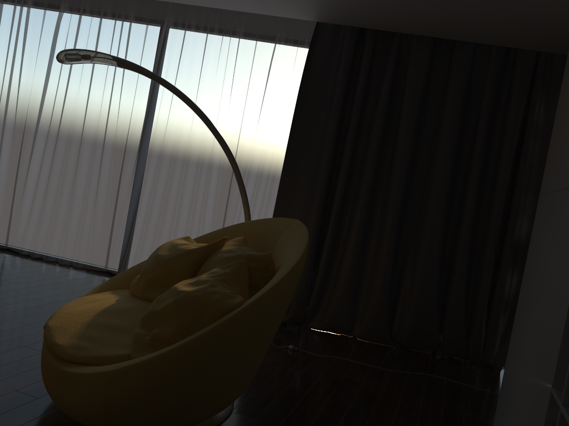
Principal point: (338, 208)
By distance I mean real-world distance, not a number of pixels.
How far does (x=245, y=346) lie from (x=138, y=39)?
3784 mm

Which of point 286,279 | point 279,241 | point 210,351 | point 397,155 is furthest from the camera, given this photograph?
point 397,155

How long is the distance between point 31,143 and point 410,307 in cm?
400

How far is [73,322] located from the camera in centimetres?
219

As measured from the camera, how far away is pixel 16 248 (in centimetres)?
485

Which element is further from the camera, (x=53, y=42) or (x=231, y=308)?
(x=53, y=42)

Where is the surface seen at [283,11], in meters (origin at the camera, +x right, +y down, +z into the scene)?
(-0.42, -1.53, 3.79)

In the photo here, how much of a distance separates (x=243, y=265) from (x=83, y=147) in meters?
3.23

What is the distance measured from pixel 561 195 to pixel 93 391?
6.74ft

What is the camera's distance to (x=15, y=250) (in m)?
4.85

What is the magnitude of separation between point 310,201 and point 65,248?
256cm

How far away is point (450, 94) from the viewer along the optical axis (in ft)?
12.5

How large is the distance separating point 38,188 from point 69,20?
168 centimetres

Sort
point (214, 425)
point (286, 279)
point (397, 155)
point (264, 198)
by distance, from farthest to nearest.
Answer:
point (264, 198) → point (397, 155) → point (214, 425) → point (286, 279)

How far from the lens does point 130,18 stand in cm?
461

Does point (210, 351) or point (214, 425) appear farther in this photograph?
point (214, 425)

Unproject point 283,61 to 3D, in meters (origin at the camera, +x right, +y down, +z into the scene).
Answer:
(-0.50, -1.34, 4.45)

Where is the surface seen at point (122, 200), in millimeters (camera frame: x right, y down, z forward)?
(-2072, -73, 4695)

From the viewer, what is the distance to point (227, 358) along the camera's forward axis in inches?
73.7

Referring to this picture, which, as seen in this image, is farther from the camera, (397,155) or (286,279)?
(397,155)

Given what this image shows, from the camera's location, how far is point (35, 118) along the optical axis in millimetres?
4832

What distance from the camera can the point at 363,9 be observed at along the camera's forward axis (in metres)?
3.46

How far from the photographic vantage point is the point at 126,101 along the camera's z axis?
4.69 m
